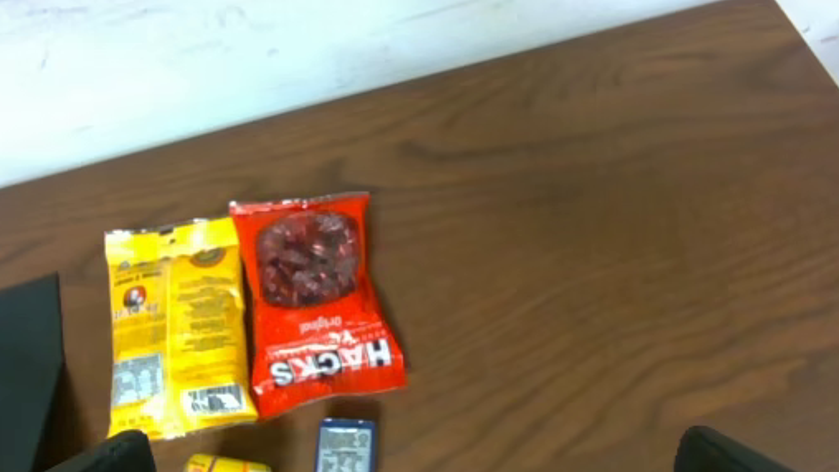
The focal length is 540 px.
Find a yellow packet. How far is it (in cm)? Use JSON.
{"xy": [177, 301], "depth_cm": 40.1}
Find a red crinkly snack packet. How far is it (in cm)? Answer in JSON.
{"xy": [329, 350], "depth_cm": 38.7}
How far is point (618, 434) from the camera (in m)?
0.378
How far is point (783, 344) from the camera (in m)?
0.394
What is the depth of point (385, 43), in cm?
47.9
